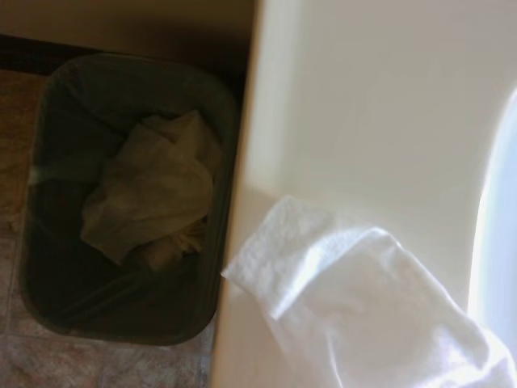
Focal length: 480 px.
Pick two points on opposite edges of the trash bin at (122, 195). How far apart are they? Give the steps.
Real size ≈ 36.5 cm
Edges: (111, 340), (145, 59)
Size in pixels = √((145 - 111)² + (340 - 59)²) = 283 px
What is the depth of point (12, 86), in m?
0.999
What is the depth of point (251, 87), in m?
0.203
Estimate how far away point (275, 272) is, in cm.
19.4
